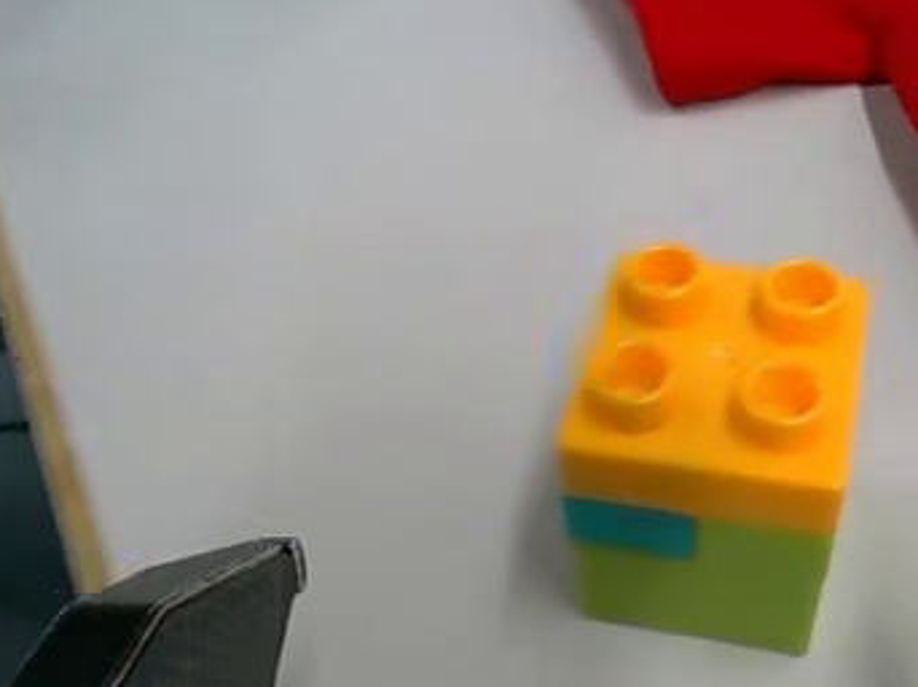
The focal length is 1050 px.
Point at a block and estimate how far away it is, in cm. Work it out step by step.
Pixel: (712, 465)
Opposite edges: (584, 370), (854, 401)
Size in pixels = √((854 - 584)² + (401 - 370)²) = 272 px
Actual size ≈ 2.9 cm
Depth = focal length · actual size / size in pixels = 1050 · 2.9 / 272 = 11.2 cm
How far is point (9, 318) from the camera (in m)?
0.176
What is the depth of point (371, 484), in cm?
15.1
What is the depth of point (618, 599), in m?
0.133
